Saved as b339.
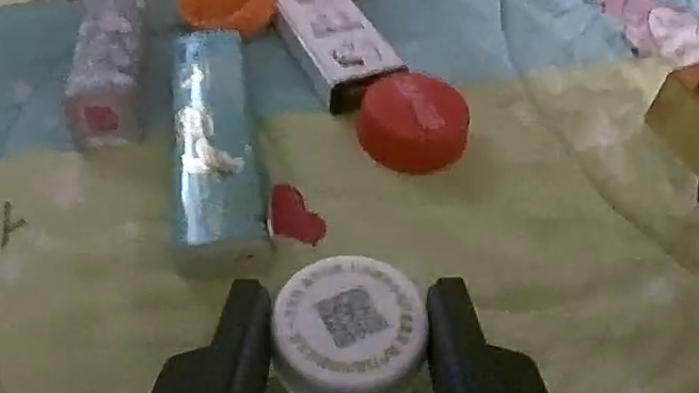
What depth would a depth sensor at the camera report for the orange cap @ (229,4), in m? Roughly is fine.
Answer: 0.20
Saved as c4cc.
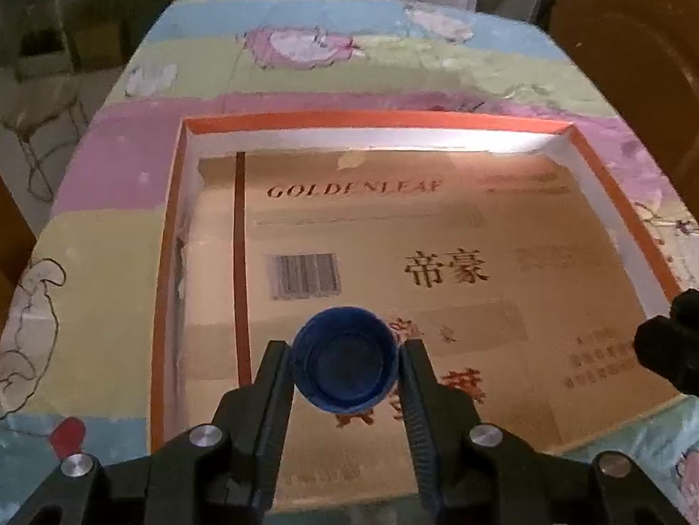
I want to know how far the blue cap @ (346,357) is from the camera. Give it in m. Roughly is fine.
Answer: 0.12
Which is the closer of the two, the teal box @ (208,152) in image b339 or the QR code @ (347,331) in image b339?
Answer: QR code
